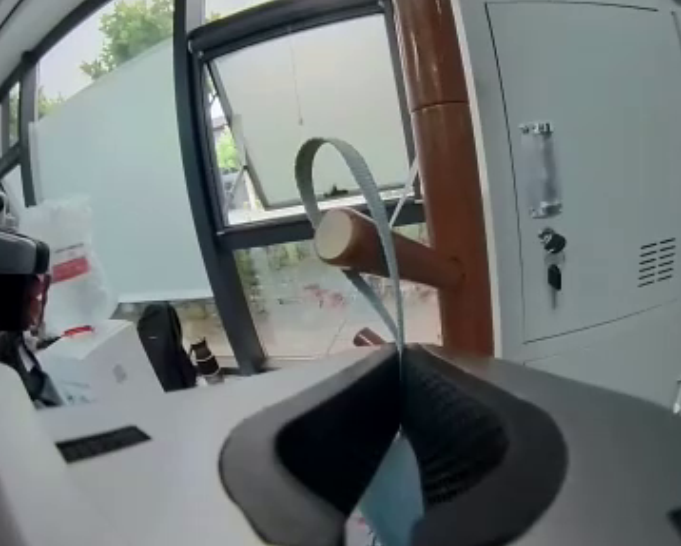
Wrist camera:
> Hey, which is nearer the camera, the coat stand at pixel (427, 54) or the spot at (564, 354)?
coat stand at pixel (427, 54)
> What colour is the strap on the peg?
The strap is a pale grey-blue.
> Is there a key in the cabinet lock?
Yes, a key is hanging from the lock on the cabinet door.
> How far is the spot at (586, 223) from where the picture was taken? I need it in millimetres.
263
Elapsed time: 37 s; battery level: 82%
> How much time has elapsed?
The elapsed time is 37 s.
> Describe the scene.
A gripper with dark, padded fingers is holding a pale strap that loops over a peg on a brown wooden post. A light grey metal cabinet stands to the right, and dark-framed windows are behind. A white box, a plastic bag and a black bag are on the left.
